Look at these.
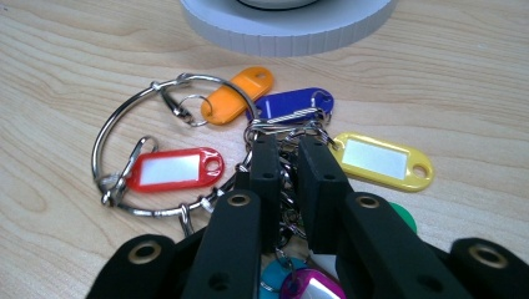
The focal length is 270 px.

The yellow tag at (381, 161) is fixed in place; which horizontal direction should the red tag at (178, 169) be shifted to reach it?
Right

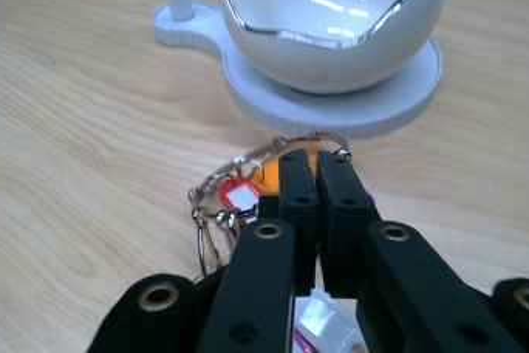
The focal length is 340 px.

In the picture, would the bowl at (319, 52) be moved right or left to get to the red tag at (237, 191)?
Left

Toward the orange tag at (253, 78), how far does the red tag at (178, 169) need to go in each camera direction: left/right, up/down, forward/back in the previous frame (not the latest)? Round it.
Right 0.04 m, up 0.05 m, forward 0.03 m

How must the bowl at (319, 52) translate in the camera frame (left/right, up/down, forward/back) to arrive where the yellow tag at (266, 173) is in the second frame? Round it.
Left 0.03 m, down 0.06 m, forward 0.03 m

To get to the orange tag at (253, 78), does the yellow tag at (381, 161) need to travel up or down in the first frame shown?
Up

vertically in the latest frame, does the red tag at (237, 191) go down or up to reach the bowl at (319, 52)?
Up

